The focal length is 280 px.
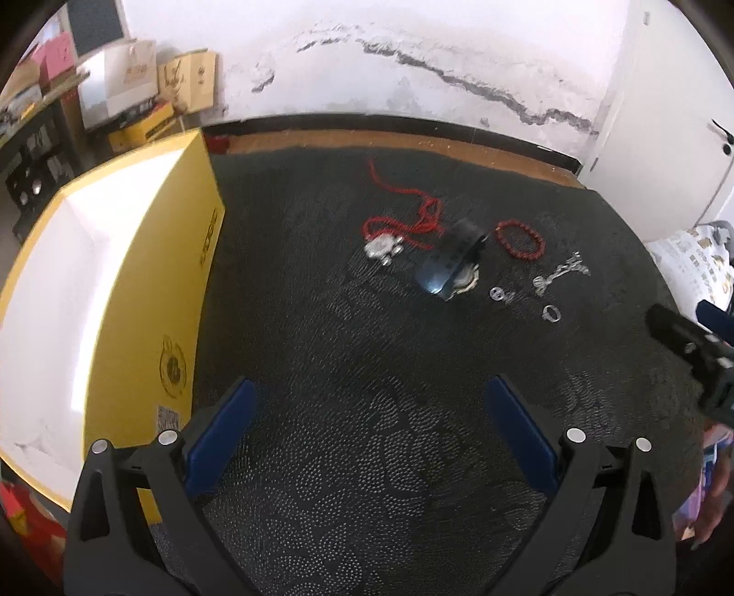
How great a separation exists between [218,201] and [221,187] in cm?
8.4

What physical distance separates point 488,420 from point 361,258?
178mm

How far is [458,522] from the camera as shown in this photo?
13.9 cm

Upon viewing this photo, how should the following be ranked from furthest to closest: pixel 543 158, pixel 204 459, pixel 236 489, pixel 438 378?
pixel 543 158 → pixel 438 378 → pixel 236 489 → pixel 204 459

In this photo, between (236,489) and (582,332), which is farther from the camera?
(582,332)

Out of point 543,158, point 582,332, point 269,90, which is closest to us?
point 582,332

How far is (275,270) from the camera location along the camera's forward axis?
24.7 cm

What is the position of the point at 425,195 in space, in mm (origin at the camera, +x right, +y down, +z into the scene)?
(70, -122, 321)

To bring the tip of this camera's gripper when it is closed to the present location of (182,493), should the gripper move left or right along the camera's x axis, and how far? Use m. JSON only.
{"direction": "left", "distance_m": 0.044}

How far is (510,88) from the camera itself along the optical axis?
3.514 feet

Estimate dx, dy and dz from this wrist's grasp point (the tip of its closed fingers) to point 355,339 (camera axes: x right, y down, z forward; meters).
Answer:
(-0.009, -0.002, 0.085)

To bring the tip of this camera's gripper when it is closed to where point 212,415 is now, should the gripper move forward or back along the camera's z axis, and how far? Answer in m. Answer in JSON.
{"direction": "back", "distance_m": 0.052}

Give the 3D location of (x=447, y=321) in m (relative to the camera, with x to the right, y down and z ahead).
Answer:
(0.066, 0.020, 0.229)

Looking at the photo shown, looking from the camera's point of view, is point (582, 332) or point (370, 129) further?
point (370, 129)

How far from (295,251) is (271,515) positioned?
0.226 meters

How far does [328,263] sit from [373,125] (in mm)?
1429

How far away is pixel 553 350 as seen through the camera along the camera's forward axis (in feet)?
0.710

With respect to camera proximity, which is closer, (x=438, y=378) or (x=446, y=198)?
(x=438, y=378)

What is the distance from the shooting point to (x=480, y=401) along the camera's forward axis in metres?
0.191

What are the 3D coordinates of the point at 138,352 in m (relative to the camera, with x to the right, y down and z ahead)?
(-0.129, 0.031, 0.117)

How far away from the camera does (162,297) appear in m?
0.155

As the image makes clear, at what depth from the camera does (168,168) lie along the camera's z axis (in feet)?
0.526

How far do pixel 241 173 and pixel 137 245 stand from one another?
0.258m

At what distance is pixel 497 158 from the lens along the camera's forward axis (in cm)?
132.6

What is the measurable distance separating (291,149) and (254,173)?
0.078 meters

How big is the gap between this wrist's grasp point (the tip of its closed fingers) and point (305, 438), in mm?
85

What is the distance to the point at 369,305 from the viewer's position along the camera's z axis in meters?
0.234
